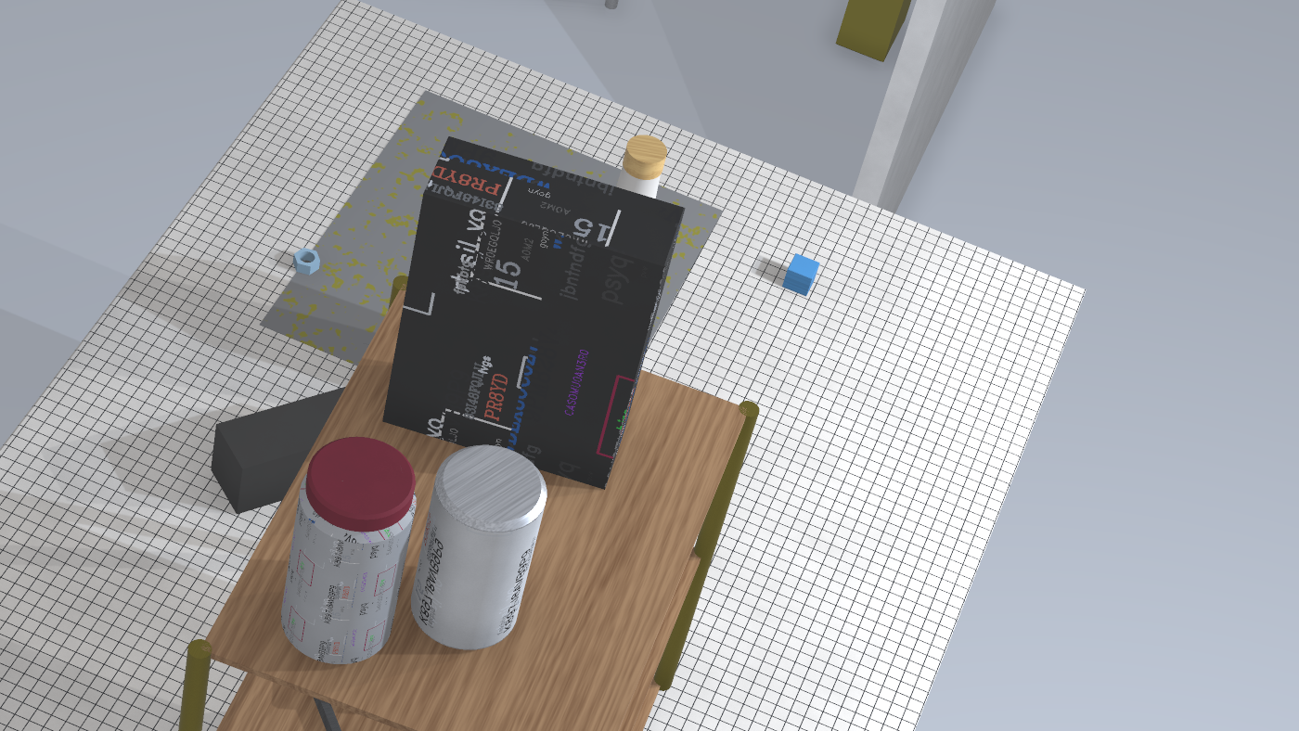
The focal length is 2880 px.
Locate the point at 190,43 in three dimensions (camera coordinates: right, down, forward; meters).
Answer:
(-0.620, -0.436, 3.894)

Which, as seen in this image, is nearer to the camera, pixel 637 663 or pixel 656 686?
pixel 637 663

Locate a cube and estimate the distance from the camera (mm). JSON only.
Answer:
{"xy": [801, 275], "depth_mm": 2447}

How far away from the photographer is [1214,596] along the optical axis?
3560 millimetres

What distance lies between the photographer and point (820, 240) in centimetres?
251.2

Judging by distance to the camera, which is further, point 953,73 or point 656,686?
point 953,73

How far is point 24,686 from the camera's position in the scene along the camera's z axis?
204.5 centimetres

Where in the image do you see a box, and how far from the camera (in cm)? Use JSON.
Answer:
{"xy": [528, 310], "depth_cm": 175.9}

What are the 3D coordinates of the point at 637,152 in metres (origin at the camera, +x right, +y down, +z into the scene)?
(-0.008, -0.155, 2.095)

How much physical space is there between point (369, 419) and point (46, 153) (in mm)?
1959

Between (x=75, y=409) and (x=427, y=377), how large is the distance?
50.6 centimetres

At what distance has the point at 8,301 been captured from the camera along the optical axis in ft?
11.54

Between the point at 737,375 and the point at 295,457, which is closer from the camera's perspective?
the point at 295,457

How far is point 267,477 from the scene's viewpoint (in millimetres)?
2171

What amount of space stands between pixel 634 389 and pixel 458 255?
0.522ft

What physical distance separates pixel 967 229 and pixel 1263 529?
0.59 m

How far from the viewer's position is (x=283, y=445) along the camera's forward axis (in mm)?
2170

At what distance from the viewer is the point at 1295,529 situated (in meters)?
3.66

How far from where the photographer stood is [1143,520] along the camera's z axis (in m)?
3.62
